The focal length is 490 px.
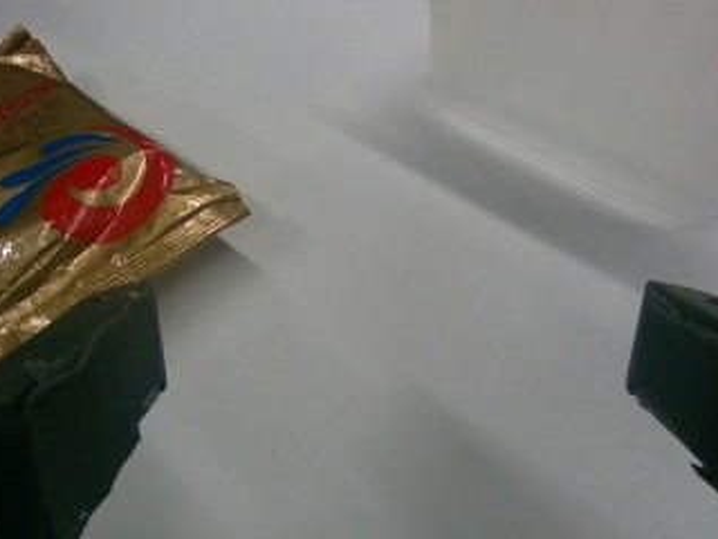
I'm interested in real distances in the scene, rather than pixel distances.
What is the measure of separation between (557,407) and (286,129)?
166 mm

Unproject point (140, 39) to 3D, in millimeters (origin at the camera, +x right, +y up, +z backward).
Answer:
(-133, 140, -292)

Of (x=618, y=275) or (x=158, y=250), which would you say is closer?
(x=158, y=250)

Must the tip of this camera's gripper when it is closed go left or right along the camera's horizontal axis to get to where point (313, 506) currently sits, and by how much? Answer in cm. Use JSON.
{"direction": "left", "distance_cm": 2.0}

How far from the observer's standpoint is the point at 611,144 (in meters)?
0.18

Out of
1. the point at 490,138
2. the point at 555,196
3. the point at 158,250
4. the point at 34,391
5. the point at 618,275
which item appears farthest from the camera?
the point at 490,138

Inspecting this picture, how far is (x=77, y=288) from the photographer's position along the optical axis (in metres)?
0.14

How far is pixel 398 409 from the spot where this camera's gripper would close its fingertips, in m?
0.05

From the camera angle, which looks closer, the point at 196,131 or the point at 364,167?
the point at 364,167

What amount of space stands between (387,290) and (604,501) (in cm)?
8.9

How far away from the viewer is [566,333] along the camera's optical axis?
160mm

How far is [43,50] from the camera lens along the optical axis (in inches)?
9.30

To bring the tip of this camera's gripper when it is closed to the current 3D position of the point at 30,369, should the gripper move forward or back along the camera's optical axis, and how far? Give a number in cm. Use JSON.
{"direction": "back", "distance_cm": 5.3}

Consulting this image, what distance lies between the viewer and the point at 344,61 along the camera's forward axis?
26.4cm

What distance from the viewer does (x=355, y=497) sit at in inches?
5.26

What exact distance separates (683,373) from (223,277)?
5.72 inches

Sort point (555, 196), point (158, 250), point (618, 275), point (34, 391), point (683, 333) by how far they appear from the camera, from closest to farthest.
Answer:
point (34, 391) → point (683, 333) → point (158, 250) → point (618, 275) → point (555, 196)

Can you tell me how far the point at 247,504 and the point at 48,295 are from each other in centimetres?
8.4

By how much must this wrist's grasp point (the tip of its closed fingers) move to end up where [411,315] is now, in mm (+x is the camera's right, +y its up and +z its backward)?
(11, -9, -54)

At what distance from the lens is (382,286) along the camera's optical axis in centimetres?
17.4

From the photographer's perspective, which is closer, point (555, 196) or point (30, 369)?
point (30, 369)

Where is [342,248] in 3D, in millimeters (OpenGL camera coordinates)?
(-6, 8, -186)

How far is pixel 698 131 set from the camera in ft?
0.50

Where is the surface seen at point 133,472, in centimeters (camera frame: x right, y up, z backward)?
(-6.5, -5.9, -14.0)

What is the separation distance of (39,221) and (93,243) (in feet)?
0.06

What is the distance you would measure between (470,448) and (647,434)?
0.167 ft

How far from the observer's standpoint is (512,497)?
0.13m
